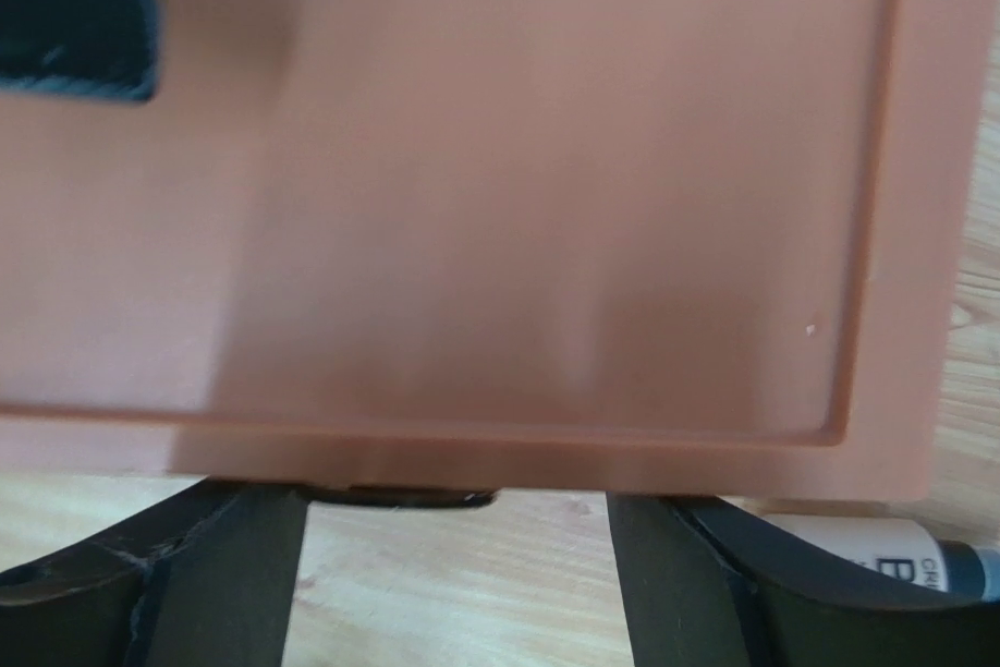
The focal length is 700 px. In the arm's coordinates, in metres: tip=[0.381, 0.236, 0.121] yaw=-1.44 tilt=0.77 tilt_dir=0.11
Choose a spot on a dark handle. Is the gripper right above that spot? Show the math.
Dark handle: at (399, 496)
Going straight down, the gripper lands at: (462, 456)
Error right in the image ≈ -0.010 m
Error up in the image ≈ 0.002 m
Image right, in the arm's axes = (cos(yaw), sin(yaw)) = (cos(-1.44), sin(-1.44)) = (0.130, -0.991)
Image up, in the arm's axes = (-sin(yaw), cos(yaw)) = (0.991, 0.130)
Move = error right · image right + error up · image up = -0.010 · (0.130, -0.991) + 0.002 · (0.991, 0.130) = (0.001, 0.010) m
Goal = tip + move = (0.381, 0.236) + (0.001, 0.010) = (0.382, 0.246) m
Length of the move = √(0.001² + 0.010²) = 0.010 m
Lined up (within 0.02 m)? 0.010 < 0.02, so yes
